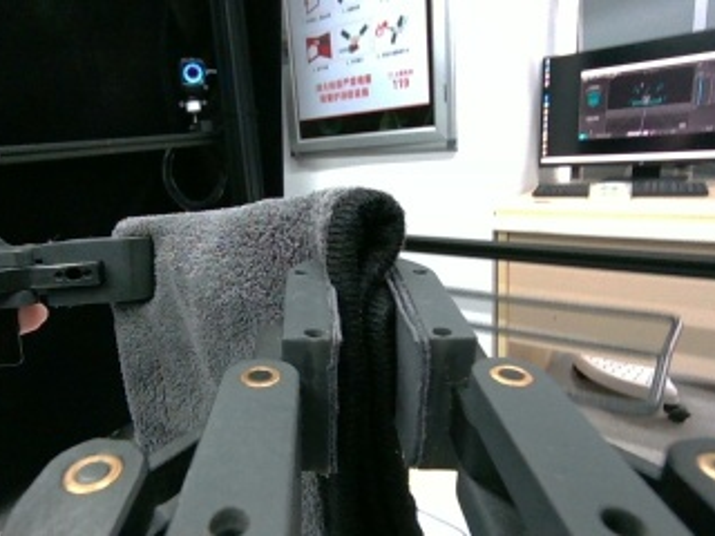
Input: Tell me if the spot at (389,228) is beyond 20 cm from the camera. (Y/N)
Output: N
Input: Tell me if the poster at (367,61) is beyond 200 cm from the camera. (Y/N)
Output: N
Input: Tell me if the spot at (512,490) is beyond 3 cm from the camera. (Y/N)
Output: Y
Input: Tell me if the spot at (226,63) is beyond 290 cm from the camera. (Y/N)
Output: N
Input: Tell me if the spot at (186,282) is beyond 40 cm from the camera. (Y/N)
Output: N
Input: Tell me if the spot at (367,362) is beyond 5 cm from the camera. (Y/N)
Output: Y
